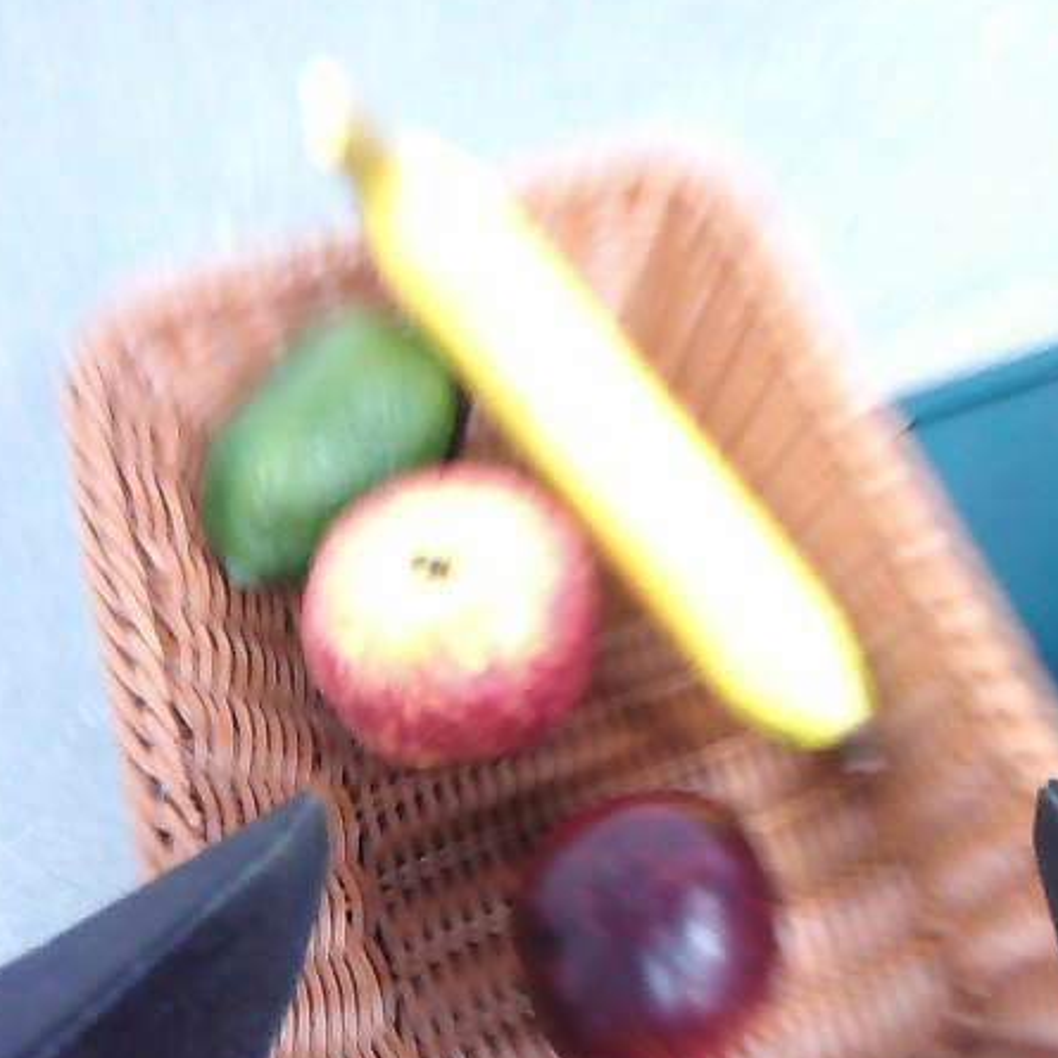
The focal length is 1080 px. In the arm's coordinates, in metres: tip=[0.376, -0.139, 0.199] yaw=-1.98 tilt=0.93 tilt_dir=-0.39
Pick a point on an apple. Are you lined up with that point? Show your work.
Apple: at (455, 586)
Spot straight below the gripper: (711, 1015)
Error right in the picture ≈ -0.056 m
Error up in the picture ≈ 0.087 m
Picture right, in the arm's axes = (cos(yaw), sin(yaw)) = (cos(-1.98), sin(-1.98)) = (-0.398, -0.917)
Picture up, in the arm's axes = (-sin(yaw), cos(yaw)) = (0.917, -0.398)
Move = error right · picture right + error up · picture up = -0.056 · (-0.398, -0.917) + 0.087 · (0.917, -0.398) = (0.102, 0.017) m
New position = tip + move = (0.376, -0.139) + (0.102, 0.017) = (0.478, -0.122) m
Distance to move = √(0.102² + 0.017²) = 0.103 m
Lined up (within 0.02 m)? 0.103 ≥ 0.02, so no
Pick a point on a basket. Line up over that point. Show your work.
Basket: at (923, 1006)
Spot straight below the gripper: (711, 1015)
Error right in the picture ≈ 0.053 m
Error up in the picture ≈ 0.011 m
Picture right, in the arm's axes = (cos(yaw), sin(yaw)) = (cos(-1.98), sin(-1.98)) = (-0.398, -0.917)
Picture up, in the arm's axes = (-sin(yaw), cos(yaw)) = (0.917, -0.398)
Move = error right · picture right + error up · picture up = 0.053 · (-0.398, -0.917) + 0.011 · (0.917, -0.398) = (-0.011, -0.053) m
New position = tip + move = (0.376, -0.139) + (-0.011, -0.053) = (0.365, -0.192) m
Distance to move = √((-0.011)² + (-0.053)²) = 0.054 m
Lined up already (within 0.02 m)? 0.054 ≥ 0.02, so no
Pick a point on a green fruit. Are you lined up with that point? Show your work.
Green fruit: at (360, 402)
Spot straight below the gripper: (711, 1015)
Error right in the picture ≈ -0.090 m
Error up in the picture ≈ 0.150 m
Picture right, in the arm's axes = (cos(yaw), sin(yaw)) = (cos(-1.98), sin(-1.98)) = (-0.398, -0.917)
Picture up, in the arm's axes = (-sin(yaw), cos(yaw)) = (0.917, -0.398)
Move = error right · picture right + error up · picture up = -0.090 · (-0.398, -0.917) + 0.150 · (0.917, -0.398) = (0.173, 0.023) m
New position = tip + move = (0.376, -0.139) + (0.173, 0.023) = (0.549, -0.116) m
Distance to move = √(0.173² + 0.023²) = 0.175 m
Lined up (within 0.02 m)? 0.175 ≥ 0.02, so no
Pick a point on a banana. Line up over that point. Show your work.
Banana: at (464, 260)
Spot straight below the gripper: (711, 1015)
Error right in the picture ≈ -0.060 m
Error up in the picture ≈ 0.177 m
Picture right, in the arm's axes = (cos(yaw), sin(yaw)) = (cos(-1.98), sin(-1.98)) = (-0.398, -0.917)
Picture up, in the arm's axes = (-sin(yaw), cos(yaw)) = (0.917, -0.398)
Move = error right · picture right + error up · picture up = -0.060 · (-0.398, -0.917) + 0.177 · (0.917, -0.398) = (0.186, -0.015) m
New position = tip + move = (0.376, -0.139) + (0.186, -0.015) = (0.562, -0.154) m
Distance to move = √(0.186² + (-0.015)²) = 0.187 m
Lined up already (within 0.02 m)? 0.187 ≥ 0.02, so no
